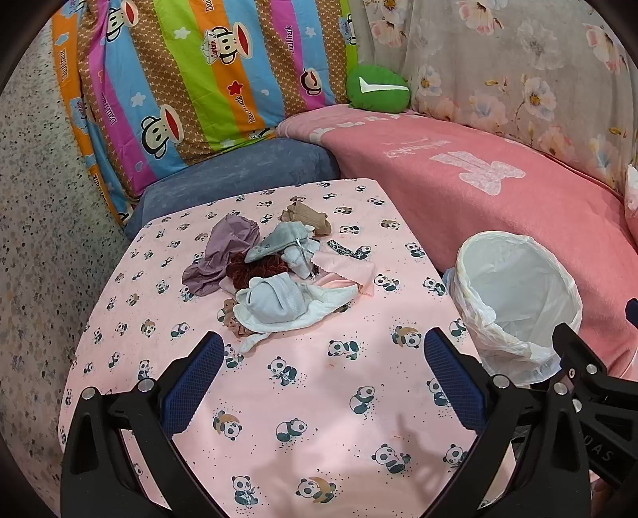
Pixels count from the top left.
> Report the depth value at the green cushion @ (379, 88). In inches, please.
40.8 inches
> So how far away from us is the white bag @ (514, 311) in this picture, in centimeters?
40.2 centimeters
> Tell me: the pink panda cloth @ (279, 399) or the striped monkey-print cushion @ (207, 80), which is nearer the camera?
the pink panda cloth
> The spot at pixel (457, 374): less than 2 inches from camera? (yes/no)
no
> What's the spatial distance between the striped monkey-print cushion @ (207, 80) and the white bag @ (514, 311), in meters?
1.243 meters
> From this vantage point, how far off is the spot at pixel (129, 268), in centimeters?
42.9 centimeters
